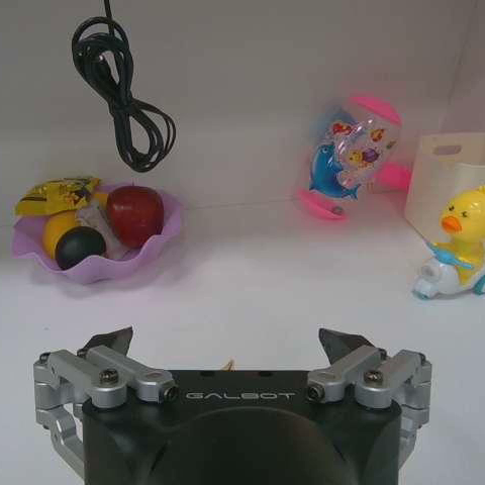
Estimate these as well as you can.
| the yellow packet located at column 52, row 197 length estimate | 91 mm |
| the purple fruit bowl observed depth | 447 mm |
